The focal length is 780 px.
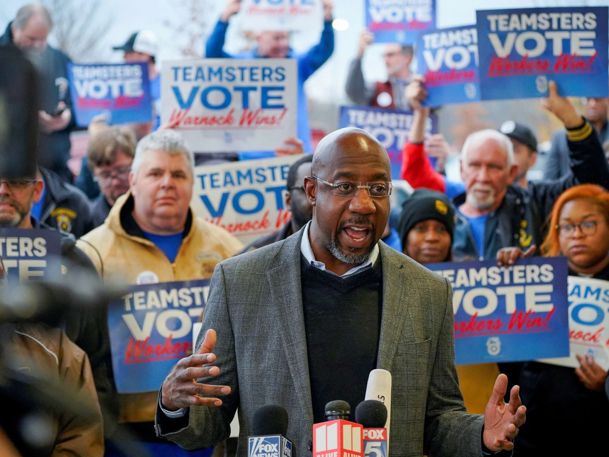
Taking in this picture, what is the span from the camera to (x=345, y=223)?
7.86 feet

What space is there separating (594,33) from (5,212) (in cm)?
360

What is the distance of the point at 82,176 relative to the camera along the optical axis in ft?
17.1

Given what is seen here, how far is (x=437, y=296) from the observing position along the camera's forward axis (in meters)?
2.55

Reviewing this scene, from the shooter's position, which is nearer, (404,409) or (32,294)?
(32,294)

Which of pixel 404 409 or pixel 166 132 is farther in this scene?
pixel 166 132

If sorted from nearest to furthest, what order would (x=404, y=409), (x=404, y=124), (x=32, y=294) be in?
(x=32, y=294)
(x=404, y=409)
(x=404, y=124)

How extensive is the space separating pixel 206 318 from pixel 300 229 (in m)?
0.44

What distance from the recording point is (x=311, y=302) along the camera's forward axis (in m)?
2.48

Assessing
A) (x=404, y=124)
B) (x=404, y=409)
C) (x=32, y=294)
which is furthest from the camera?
(x=404, y=124)

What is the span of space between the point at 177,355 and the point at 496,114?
3062 mm

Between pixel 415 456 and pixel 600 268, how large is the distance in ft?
8.42

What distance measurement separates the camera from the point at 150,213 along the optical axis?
176 inches

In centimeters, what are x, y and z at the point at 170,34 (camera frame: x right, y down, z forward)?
(-102, -147, 596)

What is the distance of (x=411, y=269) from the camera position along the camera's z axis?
258cm

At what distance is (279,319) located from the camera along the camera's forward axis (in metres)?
2.42

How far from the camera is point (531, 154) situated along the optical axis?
5.23 meters

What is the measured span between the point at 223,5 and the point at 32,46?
157 cm

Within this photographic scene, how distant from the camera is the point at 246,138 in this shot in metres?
4.95

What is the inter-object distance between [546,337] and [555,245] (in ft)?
1.82

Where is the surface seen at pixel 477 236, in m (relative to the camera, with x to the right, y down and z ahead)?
(1.05, 0.05, 4.76)

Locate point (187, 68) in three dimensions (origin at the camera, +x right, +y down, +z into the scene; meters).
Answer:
(-0.72, -0.99, 4.85)

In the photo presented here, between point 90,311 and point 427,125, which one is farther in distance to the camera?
point 427,125
